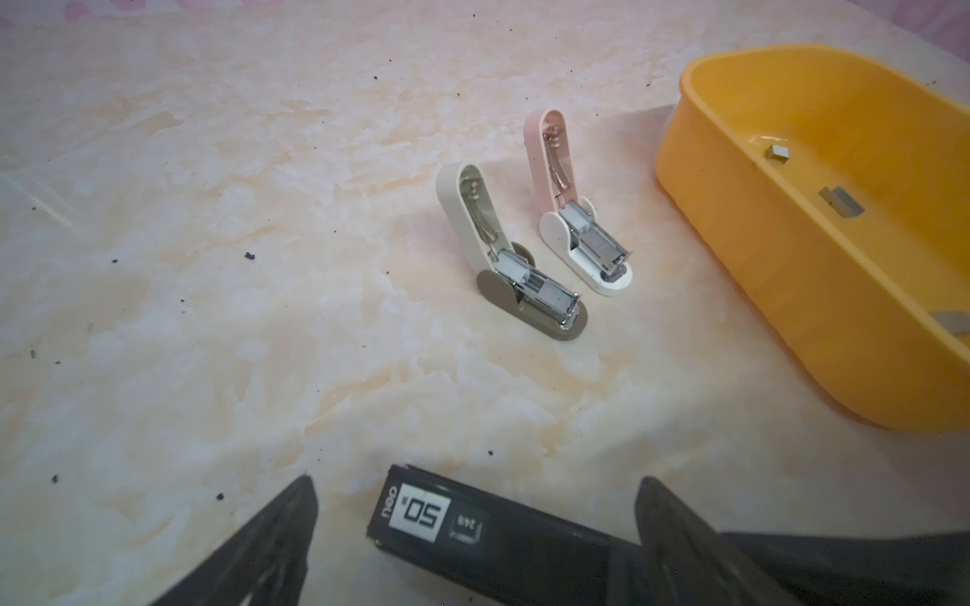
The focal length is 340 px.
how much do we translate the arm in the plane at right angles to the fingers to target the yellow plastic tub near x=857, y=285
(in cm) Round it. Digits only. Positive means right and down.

(17, -3)

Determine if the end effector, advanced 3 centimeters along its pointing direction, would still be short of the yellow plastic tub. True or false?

true

